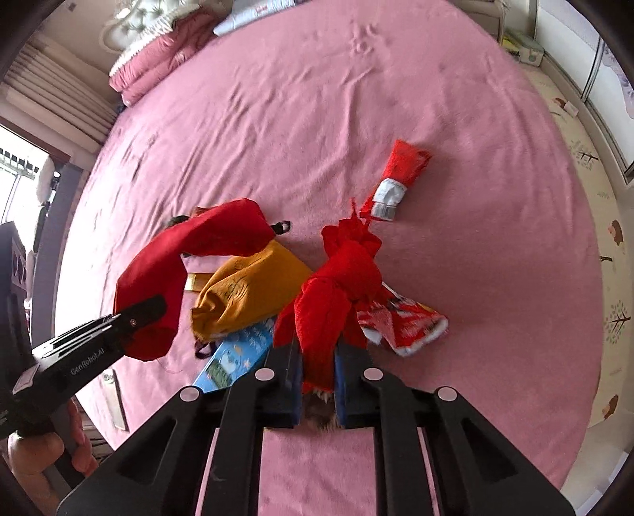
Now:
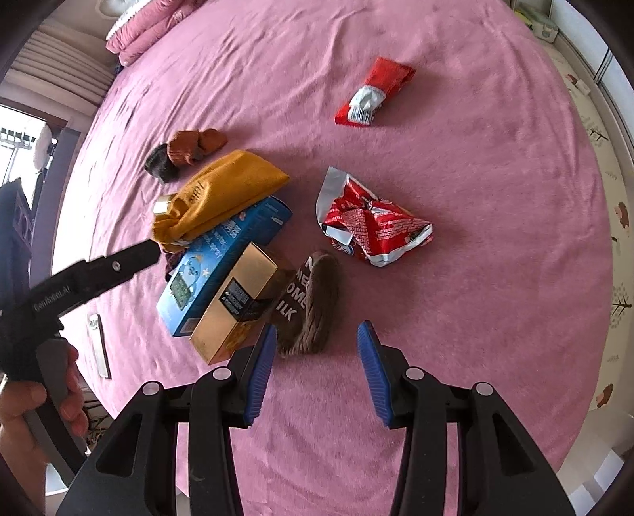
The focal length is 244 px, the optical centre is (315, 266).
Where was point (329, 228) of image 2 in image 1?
[361, 328]
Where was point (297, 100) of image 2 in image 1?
[318, 184]
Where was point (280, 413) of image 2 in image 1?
[315, 472]
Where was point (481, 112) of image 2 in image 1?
[491, 196]
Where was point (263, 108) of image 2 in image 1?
[283, 190]
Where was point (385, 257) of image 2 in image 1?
[408, 349]
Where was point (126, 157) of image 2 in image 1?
[137, 215]
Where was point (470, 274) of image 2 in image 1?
[477, 354]
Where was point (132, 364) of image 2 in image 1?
hidden
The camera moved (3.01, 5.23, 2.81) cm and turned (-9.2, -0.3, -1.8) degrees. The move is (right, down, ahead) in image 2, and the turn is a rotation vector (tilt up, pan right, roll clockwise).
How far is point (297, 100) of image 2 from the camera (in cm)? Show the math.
Match in image 1: (318, 184)
Lens distortion: too large to triangulate
Estimated depth ≈ 23.8 cm
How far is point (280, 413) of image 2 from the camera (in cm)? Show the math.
Match in image 1: (315, 472)
Lens distortion: too large to triangulate
Estimated depth ≈ 21.1 cm
